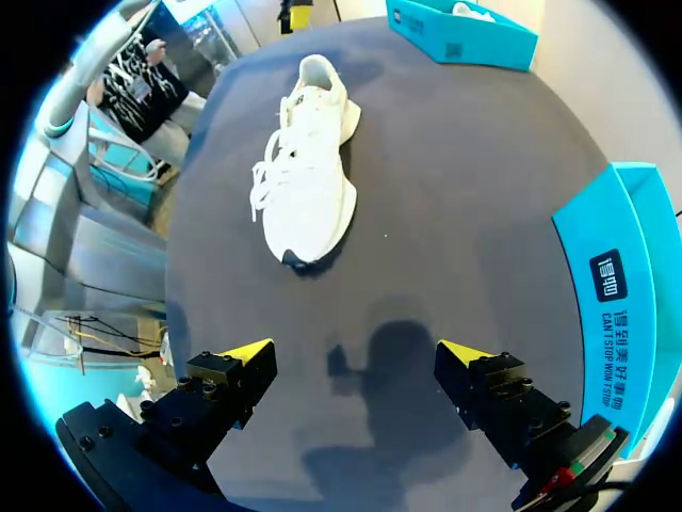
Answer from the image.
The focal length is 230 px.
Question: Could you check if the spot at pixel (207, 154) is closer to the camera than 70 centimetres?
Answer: Yes.

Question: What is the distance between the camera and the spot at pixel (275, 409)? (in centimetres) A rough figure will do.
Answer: 23 centimetres, roughly.

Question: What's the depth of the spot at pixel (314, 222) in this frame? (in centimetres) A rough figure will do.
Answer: Depth: 22 centimetres.

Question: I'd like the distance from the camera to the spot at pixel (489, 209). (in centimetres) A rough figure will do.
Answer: The camera is 24 centimetres from the spot at pixel (489, 209).

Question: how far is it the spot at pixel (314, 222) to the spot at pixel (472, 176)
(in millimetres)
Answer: 213 millimetres

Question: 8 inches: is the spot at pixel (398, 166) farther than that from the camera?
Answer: Yes.

